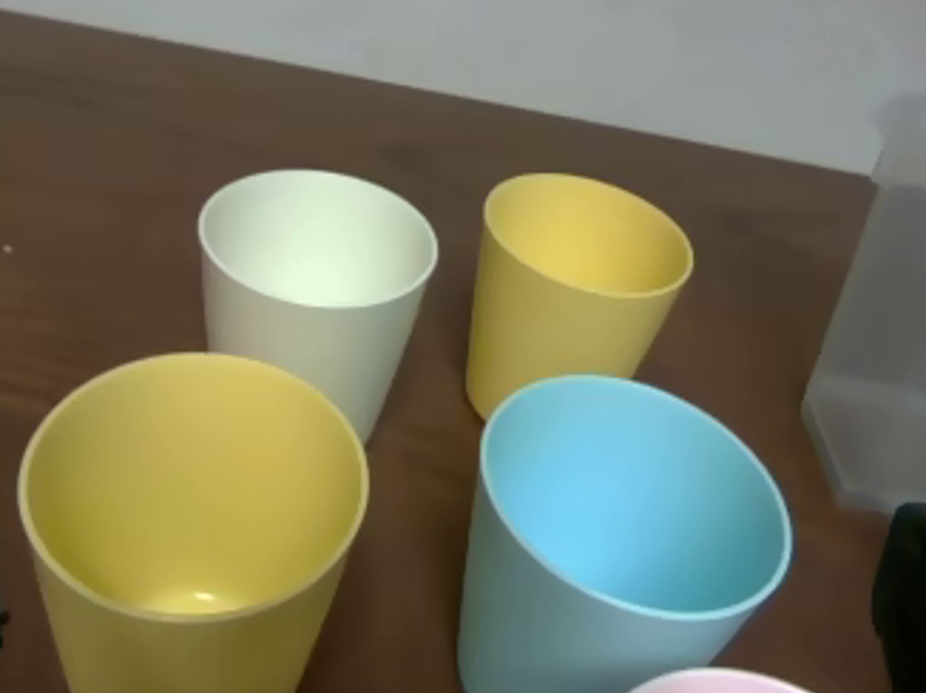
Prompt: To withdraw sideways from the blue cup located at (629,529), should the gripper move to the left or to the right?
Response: left

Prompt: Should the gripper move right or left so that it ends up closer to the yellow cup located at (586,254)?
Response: right

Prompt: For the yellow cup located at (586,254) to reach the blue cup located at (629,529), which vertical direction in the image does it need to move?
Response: down

